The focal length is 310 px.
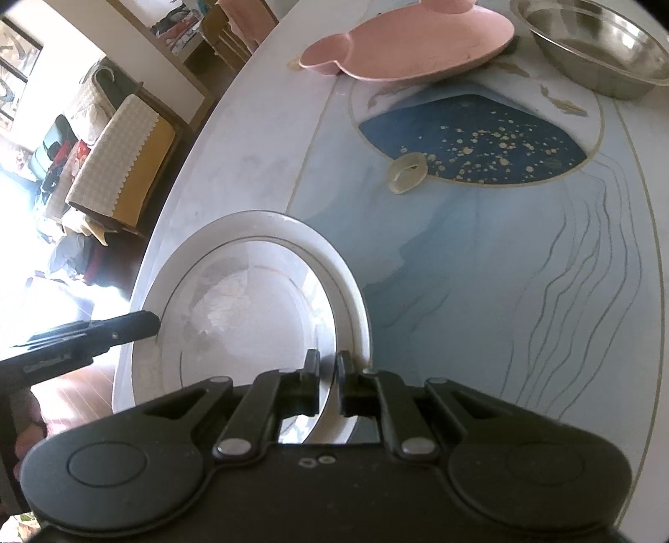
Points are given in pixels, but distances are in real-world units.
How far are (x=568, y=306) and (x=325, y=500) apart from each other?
0.181 metres

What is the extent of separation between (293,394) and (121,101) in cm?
210.9

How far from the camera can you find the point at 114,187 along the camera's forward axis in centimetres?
136.9

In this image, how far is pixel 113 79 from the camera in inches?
48.44

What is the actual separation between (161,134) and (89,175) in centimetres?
53.6

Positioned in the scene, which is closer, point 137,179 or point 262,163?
point 262,163

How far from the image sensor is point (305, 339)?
0.559ft

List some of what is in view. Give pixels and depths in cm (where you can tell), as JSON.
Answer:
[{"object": "steel bowl", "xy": [593, 45]}, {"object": "small tape roll", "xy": [407, 171], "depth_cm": 22.0}, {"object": "pink mouse-shaped plate", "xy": [410, 45], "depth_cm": 26.3}, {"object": "large white plate", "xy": [293, 225], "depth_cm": 17.9}]

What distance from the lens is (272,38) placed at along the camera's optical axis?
408 mm

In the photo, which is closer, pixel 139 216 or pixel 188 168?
pixel 188 168

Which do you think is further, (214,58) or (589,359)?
(214,58)

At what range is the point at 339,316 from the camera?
151 mm

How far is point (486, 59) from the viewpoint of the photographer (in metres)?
0.194

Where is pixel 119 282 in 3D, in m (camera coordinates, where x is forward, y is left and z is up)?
(1.763, 1.408, 0.015)

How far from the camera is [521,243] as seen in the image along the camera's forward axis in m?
0.171

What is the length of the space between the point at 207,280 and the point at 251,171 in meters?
0.141

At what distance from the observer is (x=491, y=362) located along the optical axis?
0.522ft

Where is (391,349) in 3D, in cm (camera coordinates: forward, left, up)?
(18.6, -3.9, -3.9)
